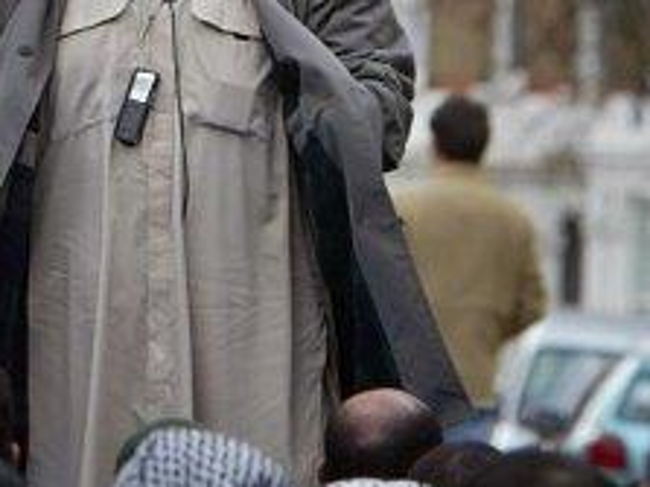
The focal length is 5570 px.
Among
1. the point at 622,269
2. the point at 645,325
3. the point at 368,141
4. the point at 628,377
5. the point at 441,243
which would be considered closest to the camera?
the point at 368,141

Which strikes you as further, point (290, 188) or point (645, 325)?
point (645, 325)

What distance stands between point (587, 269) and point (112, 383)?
168 feet

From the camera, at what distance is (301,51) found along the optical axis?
961cm

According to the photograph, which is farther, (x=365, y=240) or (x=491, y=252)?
(x=491, y=252)

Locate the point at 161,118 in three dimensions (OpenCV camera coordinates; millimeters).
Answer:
(-284, -218, 9697)

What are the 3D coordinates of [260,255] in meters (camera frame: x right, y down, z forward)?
(-0.11, 0.02, 9.75)

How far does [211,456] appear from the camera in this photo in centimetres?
725

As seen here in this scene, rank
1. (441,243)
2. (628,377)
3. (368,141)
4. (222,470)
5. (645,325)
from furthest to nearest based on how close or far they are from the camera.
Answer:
(645,325) → (628,377) → (441,243) → (368,141) → (222,470)

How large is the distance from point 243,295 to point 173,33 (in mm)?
475

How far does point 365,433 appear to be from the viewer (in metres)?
9.44

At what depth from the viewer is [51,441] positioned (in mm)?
9789

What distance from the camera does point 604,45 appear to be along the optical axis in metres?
48.4

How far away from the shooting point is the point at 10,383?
9255mm

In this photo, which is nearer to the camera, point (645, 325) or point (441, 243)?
point (441, 243)

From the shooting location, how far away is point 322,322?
32.5 feet

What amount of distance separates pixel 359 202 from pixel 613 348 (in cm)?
2218

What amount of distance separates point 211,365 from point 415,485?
98 cm

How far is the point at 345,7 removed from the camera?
998 cm

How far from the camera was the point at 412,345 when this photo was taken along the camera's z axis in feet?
31.7

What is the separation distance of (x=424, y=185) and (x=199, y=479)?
826 centimetres

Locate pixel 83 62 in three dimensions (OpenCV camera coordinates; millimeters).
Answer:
(-425, -317, 9770)

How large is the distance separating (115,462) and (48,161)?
0.54m
